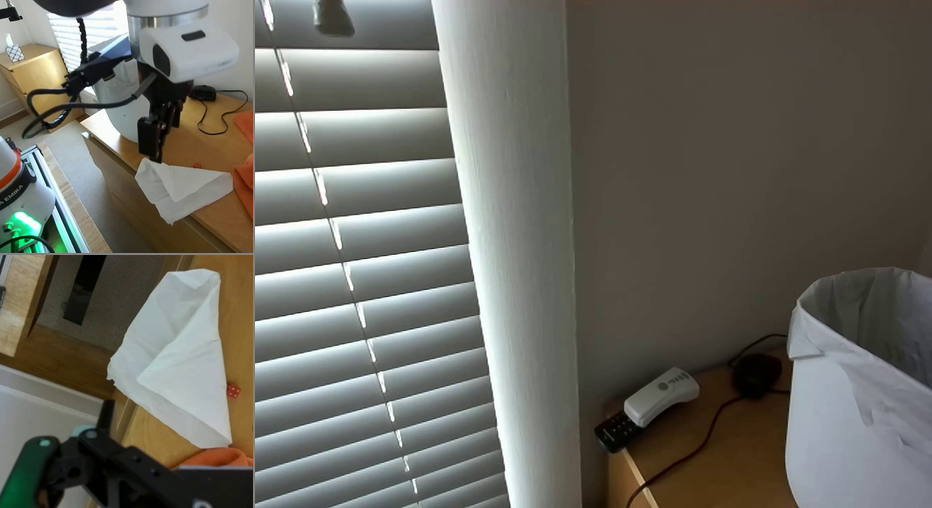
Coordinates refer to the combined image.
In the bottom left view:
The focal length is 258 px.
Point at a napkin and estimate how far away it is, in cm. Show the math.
Pixel: (183, 364)
Opposite edges: (160, 281), (170, 427)
Span in the image = √((170 − 160)² + (427 − 281)²) = 146 px
Real span ≈ 18.8 cm
Depth = focal length × real span ÷ span in the image = 258 × 18.8 ÷ 146 = 33.2 cm
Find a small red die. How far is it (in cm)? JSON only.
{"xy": [233, 390], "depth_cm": 33.5}
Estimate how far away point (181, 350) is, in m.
0.305
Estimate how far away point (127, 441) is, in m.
0.363
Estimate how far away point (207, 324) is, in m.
0.294
